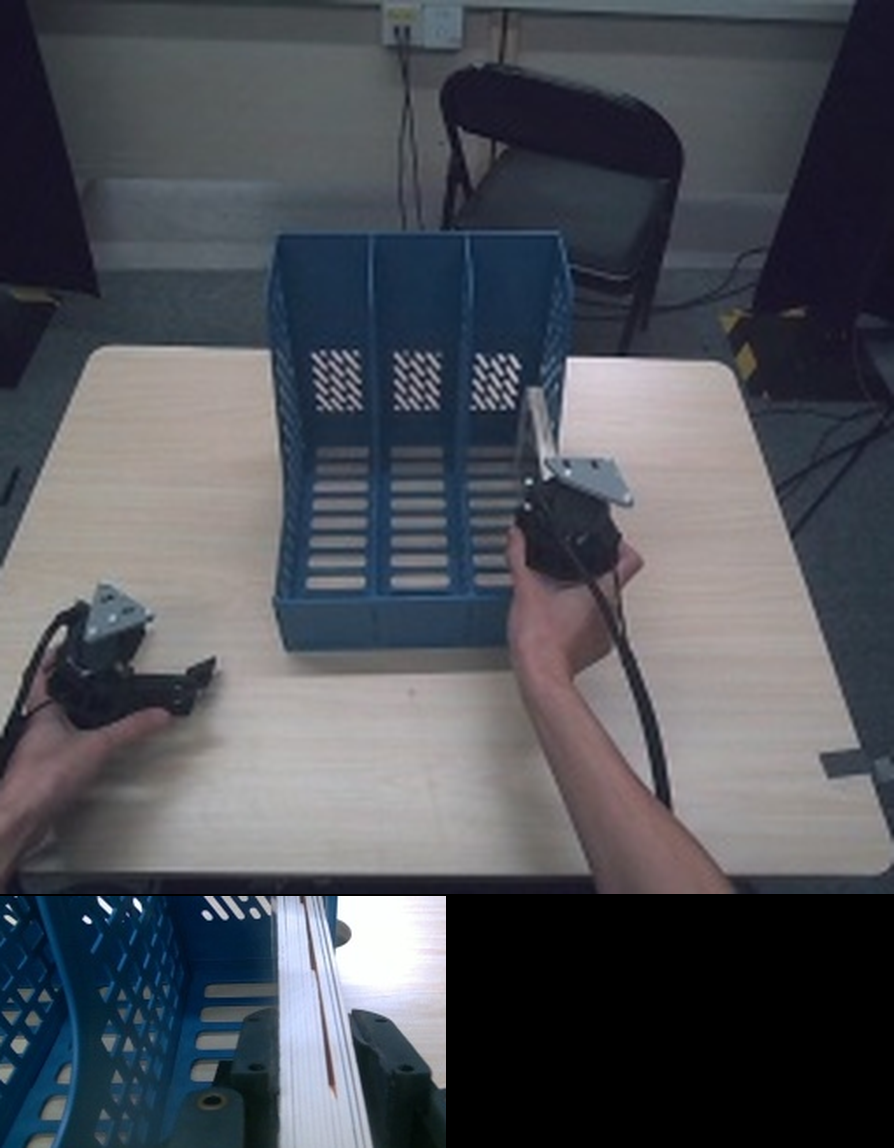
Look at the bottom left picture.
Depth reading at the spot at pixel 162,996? 22.7 centimetres.
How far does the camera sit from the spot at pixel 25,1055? 24.4 centimetres.
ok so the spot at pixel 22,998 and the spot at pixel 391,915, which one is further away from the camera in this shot The spot at pixel 391,915.
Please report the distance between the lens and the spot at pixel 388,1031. 8.5 centimetres.
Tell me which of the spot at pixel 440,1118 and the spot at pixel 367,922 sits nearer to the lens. The spot at pixel 440,1118.
